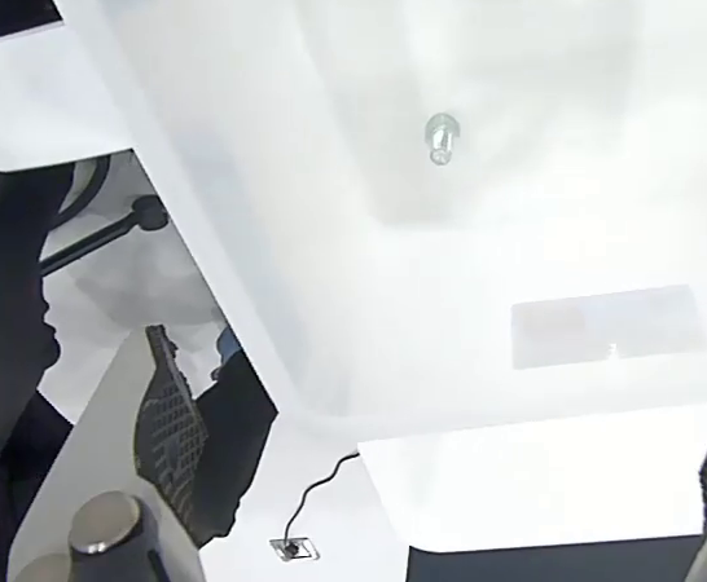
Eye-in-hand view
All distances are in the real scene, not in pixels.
The estimated distance from point column 459, row 267 to point column 205, row 361 is 123.5 cm.
Measured from the camera, point column 205, row 361 is 143.3 cm away.
Measured from the camera, the farther of point column 188, row 305 and point column 510, row 251 is point column 188, row 305.
Between point column 115, row 164 and point column 620, row 192, the one that lies farther from the camera is point column 115, row 164.
The Euclidean distance from point column 510, row 251 to point column 330, row 173 measures 7.8 cm.
In camera coordinates, point column 459, row 267 has a depth of 26.2 cm.
Taking depth into account, point column 115, row 164 and point column 188, row 305 are 31.5 cm apart.
Point column 330, row 173 lies at roughly 24.5 cm from the camera.
